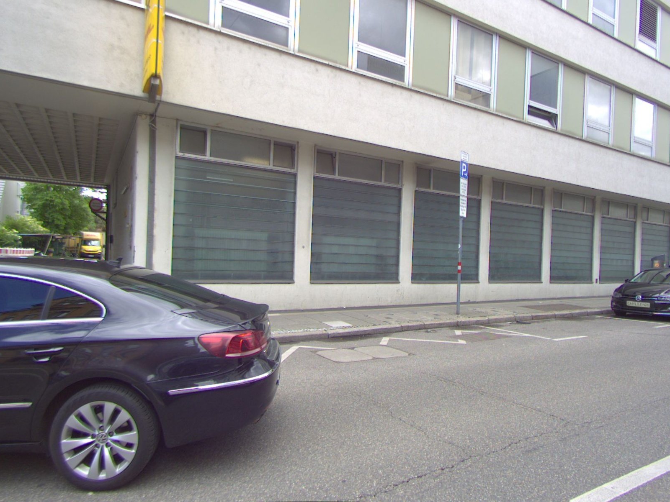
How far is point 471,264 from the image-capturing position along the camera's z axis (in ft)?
45.3

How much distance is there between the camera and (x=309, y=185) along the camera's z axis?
10.4m

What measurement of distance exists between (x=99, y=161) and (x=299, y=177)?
8.07m

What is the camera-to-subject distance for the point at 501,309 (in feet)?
36.6

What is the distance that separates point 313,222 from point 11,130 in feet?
26.3

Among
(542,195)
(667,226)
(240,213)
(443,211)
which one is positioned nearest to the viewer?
(240,213)

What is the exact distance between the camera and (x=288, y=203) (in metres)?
10.3

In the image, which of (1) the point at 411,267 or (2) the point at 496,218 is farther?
(2) the point at 496,218

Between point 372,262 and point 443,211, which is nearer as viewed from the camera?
point 372,262

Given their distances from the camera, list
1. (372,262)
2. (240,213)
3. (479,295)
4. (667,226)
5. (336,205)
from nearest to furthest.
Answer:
(240,213)
(336,205)
(372,262)
(479,295)
(667,226)

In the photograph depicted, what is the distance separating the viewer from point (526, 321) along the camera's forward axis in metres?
10.4

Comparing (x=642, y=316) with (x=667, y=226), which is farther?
(x=667, y=226)

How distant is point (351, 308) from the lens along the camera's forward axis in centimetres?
1039

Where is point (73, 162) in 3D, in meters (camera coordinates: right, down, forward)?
(-9.22, -2.98, 14.13)

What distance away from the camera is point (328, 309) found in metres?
10.3

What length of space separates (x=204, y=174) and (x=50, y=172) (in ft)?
37.2

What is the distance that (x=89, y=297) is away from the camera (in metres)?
2.71

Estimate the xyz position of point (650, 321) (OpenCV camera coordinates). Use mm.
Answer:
(7852, 1703, 10647)

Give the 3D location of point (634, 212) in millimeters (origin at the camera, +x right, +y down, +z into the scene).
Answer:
(13468, -1657, 19203)

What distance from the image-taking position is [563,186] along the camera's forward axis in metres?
16.2

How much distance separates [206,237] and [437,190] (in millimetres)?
7280

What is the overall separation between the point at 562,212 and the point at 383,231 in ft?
29.2

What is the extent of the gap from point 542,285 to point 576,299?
1.44m
